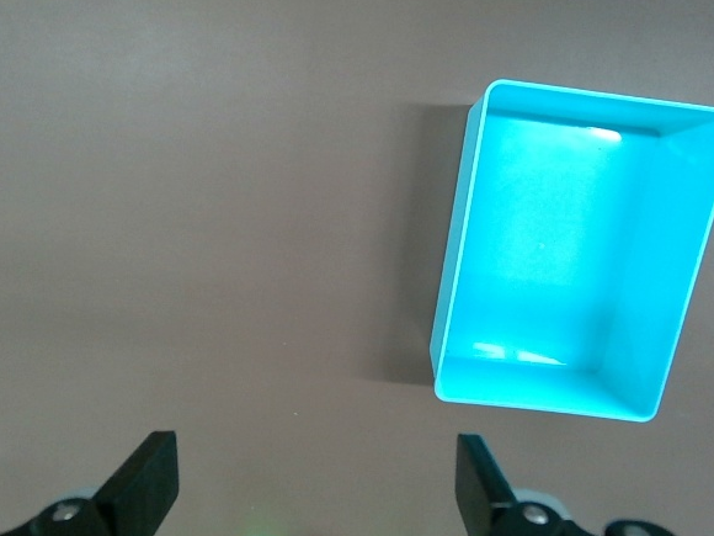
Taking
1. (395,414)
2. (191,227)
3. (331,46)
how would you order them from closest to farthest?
(331,46)
(191,227)
(395,414)

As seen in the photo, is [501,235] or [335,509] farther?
[335,509]

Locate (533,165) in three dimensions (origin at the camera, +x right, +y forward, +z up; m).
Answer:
(0.201, 0.544, 0.116)

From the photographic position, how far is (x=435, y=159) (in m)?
0.543

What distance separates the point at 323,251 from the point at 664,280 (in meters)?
0.368

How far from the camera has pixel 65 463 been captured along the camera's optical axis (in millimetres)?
621

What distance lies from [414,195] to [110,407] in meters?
0.468

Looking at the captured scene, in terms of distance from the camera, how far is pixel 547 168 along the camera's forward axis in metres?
0.544

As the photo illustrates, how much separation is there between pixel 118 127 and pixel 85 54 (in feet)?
0.270

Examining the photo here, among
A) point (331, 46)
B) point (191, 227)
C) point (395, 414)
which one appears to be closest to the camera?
point (331, 46)

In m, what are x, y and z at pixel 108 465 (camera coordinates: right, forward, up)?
(-0.330, 0.622, -0.262)

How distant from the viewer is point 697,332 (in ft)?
1.932

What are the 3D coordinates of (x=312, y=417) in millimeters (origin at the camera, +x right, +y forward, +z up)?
(-58, 609, -191)

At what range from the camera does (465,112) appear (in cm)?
53.4

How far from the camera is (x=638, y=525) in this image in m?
0.097

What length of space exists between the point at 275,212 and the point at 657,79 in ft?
1.486

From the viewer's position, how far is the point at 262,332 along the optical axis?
58.5cm

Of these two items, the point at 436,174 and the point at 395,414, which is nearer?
the point at 436,174

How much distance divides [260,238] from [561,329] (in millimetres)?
382

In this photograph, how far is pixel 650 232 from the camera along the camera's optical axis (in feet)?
1.733

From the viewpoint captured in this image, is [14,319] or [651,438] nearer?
[14,319]

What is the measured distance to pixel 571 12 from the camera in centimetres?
51.2

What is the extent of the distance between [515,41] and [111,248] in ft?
1.696
